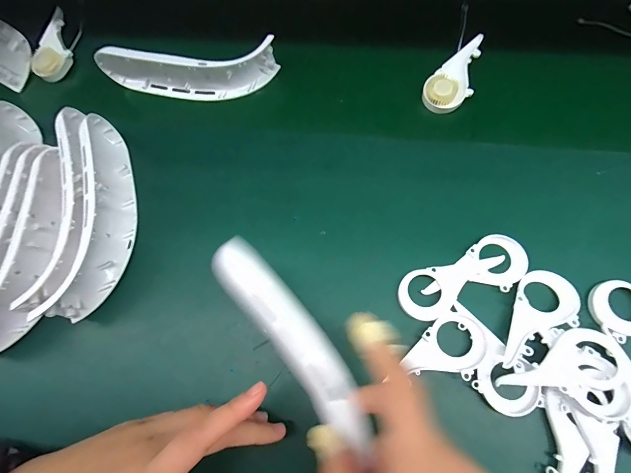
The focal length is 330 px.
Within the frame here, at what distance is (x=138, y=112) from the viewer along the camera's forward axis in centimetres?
40.9

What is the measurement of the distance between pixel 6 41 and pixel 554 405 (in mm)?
690

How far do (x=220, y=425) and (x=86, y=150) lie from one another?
10.95 inches

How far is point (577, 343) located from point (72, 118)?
0.501 metres

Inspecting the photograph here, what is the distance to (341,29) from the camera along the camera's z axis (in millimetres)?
1019

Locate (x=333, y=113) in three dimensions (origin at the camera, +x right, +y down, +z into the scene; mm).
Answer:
(21, -137, 366)

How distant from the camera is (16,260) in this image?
28.6cm

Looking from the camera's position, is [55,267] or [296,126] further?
[296,126]

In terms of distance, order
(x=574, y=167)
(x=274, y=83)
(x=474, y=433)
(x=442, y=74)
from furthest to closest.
(x=274, y=83), (x=442, y=74), (x=574, y=167), (x=474, y=433)

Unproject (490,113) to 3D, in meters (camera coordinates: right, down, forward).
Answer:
(0.194, -0.136, 0.359)

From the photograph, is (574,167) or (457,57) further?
(457,57)

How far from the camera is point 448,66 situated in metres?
0.363

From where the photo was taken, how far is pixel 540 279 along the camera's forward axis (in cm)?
27.8

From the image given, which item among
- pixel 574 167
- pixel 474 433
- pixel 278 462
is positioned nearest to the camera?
pixel 474 433

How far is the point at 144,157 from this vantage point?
1.220ft

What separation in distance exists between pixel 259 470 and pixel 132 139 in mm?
368

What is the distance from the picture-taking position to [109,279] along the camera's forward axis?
0.303 metres

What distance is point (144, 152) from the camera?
0.375 m

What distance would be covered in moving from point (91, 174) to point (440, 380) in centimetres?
35.0

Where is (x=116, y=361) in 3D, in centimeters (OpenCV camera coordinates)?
(-19.8, 12.5, 32.6)

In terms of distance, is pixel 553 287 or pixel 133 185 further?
pixel 133 185

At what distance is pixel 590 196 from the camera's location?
1.007 ft

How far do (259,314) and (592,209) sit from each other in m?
0.321
